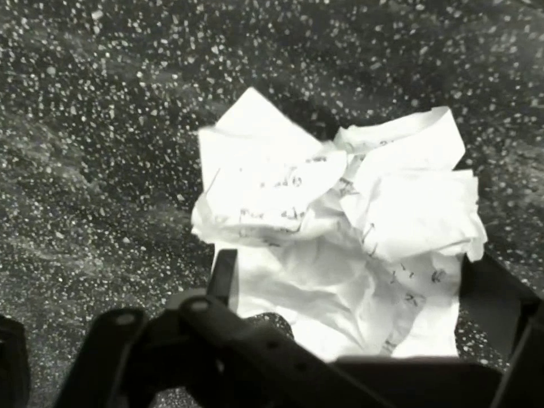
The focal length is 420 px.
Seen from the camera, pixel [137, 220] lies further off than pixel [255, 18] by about 7.0 cm.
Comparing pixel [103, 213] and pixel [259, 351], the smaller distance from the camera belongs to pixel [259, 351].
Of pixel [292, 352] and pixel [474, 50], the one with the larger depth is pixel [474, 50].
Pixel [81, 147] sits 21.3 cm from the camera.
